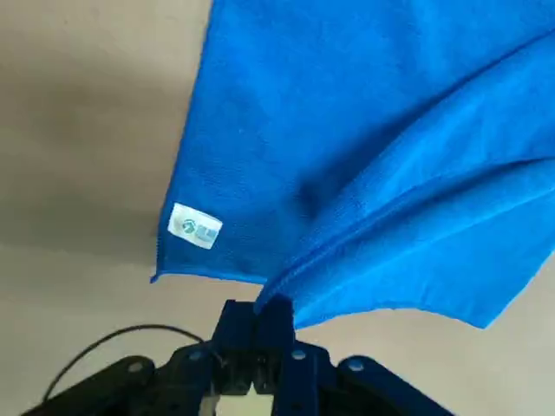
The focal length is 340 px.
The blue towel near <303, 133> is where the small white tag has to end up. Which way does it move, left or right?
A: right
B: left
A: right
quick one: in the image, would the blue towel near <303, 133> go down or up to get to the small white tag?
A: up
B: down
B: down
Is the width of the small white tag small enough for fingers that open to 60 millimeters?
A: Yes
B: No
A: Yes
